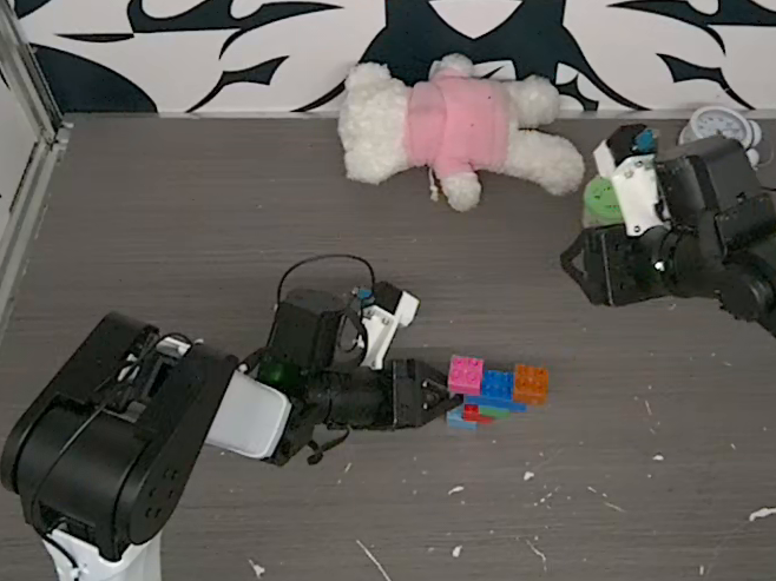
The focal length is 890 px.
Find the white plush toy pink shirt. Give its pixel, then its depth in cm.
(456, 124), 109.8 cm
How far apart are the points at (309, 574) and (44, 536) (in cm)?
36.6
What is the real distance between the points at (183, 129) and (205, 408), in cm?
77.3
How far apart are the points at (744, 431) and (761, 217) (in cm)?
39.4
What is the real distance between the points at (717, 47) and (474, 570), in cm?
74.3
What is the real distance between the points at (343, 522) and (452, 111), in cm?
49.3
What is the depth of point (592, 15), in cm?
115.8
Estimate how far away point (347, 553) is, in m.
0.87
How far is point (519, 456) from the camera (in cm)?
92.2
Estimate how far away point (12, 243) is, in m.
1.16
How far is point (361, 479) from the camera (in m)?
0.91
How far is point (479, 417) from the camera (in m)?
0.92
